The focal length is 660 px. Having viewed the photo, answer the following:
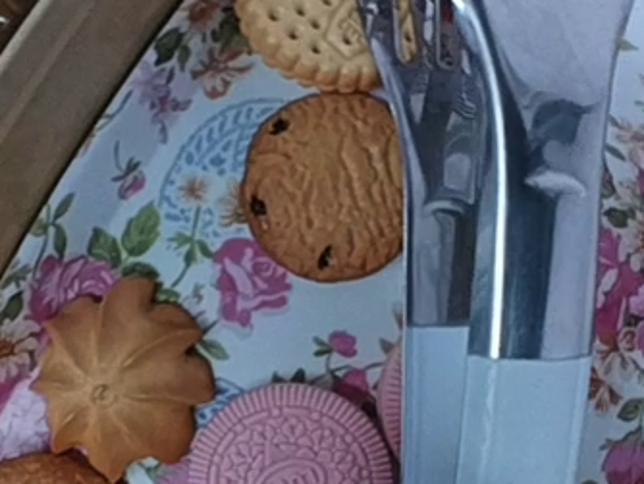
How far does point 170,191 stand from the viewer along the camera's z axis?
0.15 m

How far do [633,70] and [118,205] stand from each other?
0.14m

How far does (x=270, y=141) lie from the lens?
0.14m

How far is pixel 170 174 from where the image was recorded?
150 millimetres

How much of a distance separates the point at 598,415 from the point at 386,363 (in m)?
0.05

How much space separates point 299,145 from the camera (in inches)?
5.67

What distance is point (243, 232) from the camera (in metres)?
0.15

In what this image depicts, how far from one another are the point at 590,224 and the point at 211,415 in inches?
3.59

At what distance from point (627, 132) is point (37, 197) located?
0.465ft

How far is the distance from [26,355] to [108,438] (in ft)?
0.10

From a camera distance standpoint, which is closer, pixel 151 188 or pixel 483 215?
pixel 483 215

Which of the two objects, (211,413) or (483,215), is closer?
(483,215)

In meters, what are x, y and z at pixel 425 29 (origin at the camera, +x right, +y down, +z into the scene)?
(0.022, -0.046, 0.137)

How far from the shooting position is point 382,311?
14.6 cm

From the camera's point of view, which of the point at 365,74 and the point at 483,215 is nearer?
the point at 483,215

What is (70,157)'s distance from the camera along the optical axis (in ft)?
0.45

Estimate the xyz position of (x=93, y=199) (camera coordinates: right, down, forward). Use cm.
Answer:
(-5.1, -0.9, 14.1)

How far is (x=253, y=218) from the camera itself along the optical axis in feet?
0.47

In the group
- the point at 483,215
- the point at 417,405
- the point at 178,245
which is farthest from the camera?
the point at 178,245

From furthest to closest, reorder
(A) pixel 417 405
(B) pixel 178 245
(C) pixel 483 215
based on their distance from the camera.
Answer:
(B) pixel 178 245
(A) pixel 417 405
(C) pixel 483 215

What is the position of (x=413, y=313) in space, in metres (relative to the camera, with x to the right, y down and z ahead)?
(0.019, 0.015, 0.134)

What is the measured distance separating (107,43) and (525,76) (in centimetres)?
8.2

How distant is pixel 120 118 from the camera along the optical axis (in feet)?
0.45
